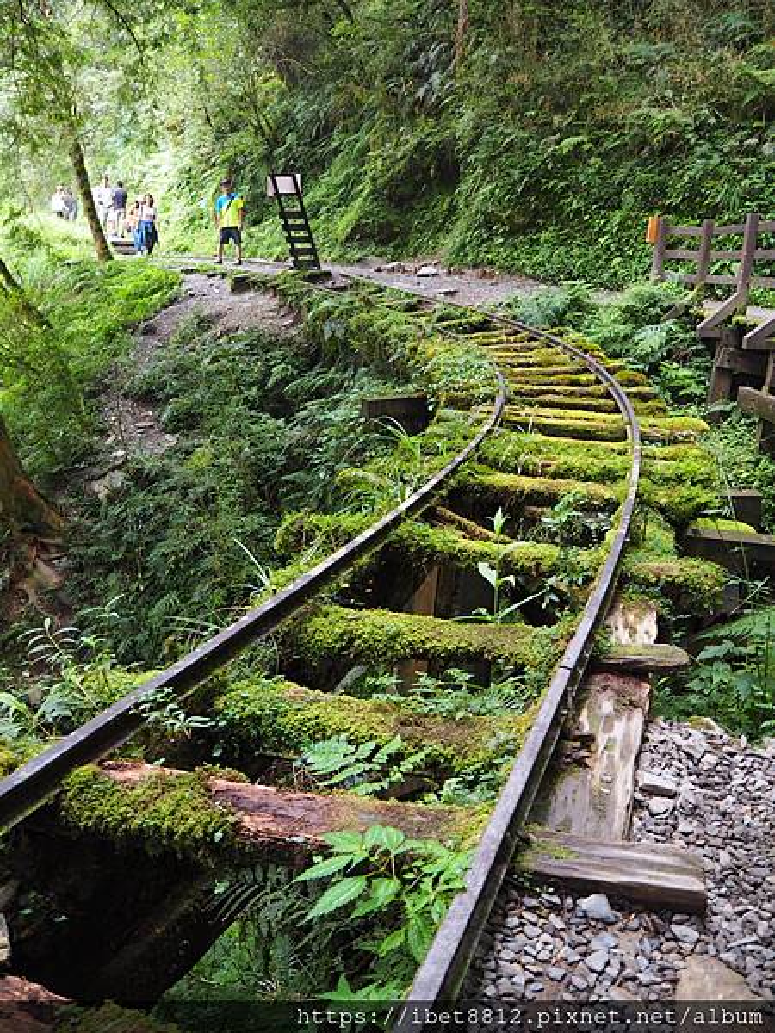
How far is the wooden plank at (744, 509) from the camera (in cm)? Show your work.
Edge pixels: (755, 489), (755, 528)
True size: about 25.9 cm
Apparent size = 528 - 489 = 39 px
Focal length: about 880 px
Depth = focal length * true size / apparent size = 880 * 25.9 / 39 = 584.4 cm
